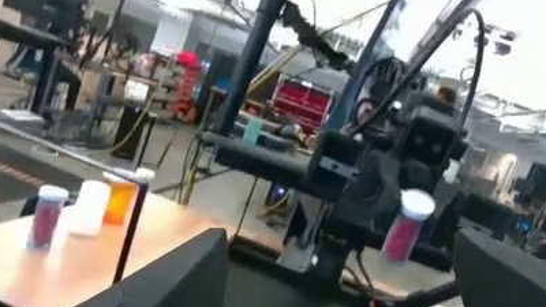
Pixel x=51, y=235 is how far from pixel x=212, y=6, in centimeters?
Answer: Just about 347.4 cm.
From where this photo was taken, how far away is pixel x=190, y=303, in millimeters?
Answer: Its depth is about 80 mm.
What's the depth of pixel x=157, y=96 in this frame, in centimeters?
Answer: About 371.5 cm from the camera.
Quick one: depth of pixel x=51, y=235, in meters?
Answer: That's 0.422 m.
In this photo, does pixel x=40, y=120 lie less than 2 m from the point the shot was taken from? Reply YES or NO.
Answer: NO
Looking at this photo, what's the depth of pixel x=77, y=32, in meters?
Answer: I'd estimate 3.367 m.
